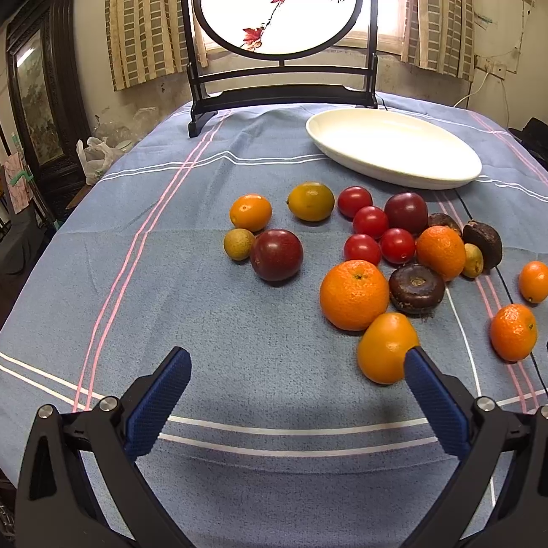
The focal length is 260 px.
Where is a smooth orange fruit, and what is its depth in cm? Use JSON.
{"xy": [355, 290], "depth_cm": 14.9}
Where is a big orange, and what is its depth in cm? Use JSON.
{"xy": [441, 252], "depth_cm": 16.9}
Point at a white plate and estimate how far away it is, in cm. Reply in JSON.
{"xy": [392, 147], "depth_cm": 33.6}
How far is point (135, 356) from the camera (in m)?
0.16
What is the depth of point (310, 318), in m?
0.18
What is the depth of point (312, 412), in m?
0.14
